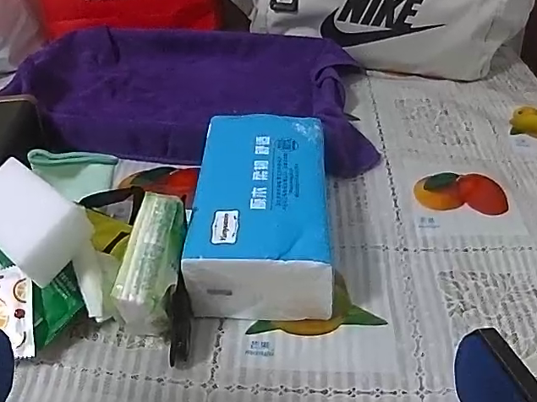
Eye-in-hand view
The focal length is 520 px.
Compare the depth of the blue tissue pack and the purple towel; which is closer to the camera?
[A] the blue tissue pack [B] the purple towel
[A] the blue tissue pack

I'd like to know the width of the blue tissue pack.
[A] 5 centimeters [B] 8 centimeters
[B] 8 centimeters

